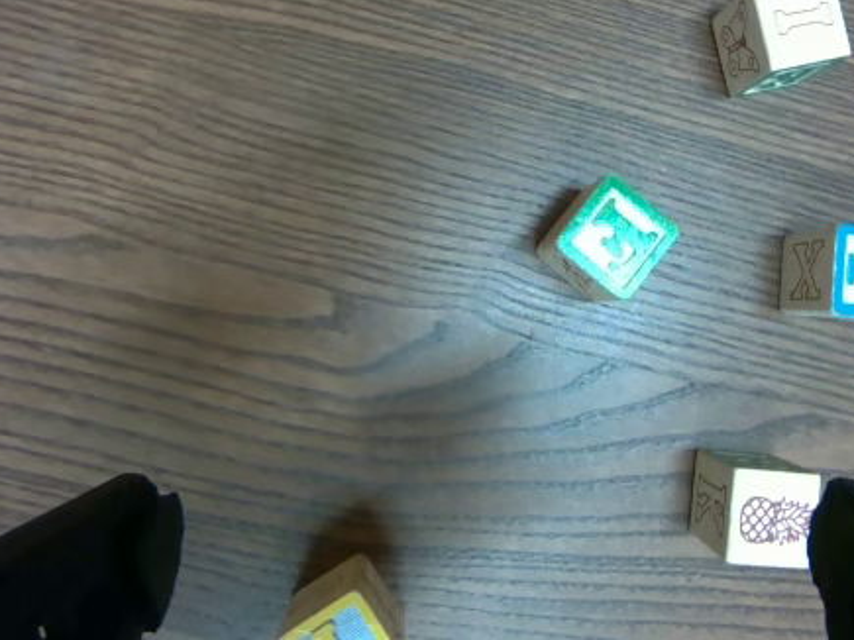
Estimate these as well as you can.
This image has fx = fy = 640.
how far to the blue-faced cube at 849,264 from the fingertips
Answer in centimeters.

17.4

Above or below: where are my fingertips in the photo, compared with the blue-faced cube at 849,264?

below

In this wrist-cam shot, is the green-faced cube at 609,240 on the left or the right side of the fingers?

right

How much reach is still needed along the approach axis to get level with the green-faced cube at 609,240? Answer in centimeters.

11.8

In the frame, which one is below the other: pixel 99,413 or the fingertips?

the fingertips

